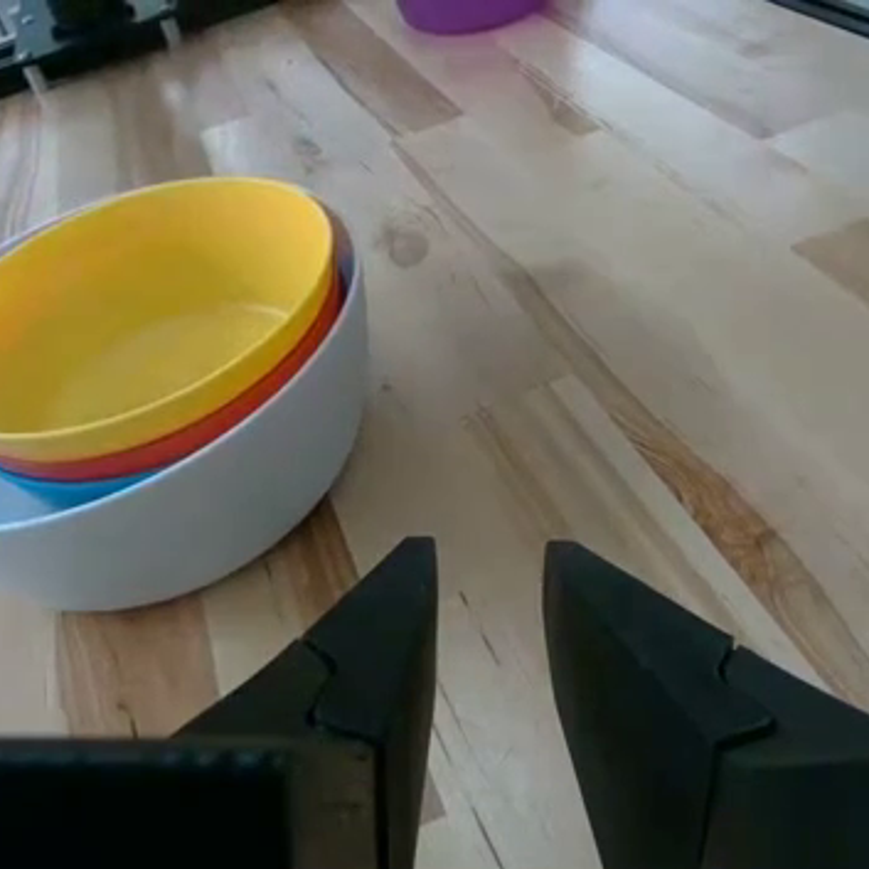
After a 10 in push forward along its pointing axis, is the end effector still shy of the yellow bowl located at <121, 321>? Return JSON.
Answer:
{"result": false}
